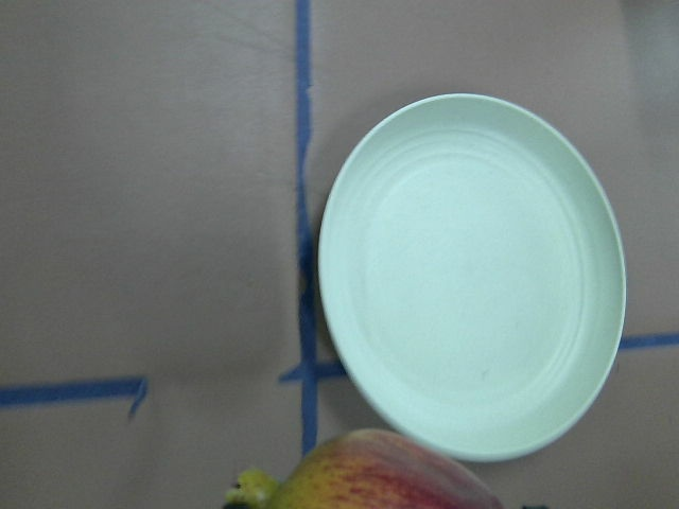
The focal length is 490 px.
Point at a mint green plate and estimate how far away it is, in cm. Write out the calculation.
Pixel: (471, 276)
Opposite edges: (472, 94), (472, 460)
Apparent size = 460 - 94 = 366 px
Actual size: about 23.0 cm
Depth = focal length * actual size / apparent size = 490 * 23.0 / 366 = 30.8 cm
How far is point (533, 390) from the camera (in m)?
0.33
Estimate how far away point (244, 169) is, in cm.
29.9
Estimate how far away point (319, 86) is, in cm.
32.4
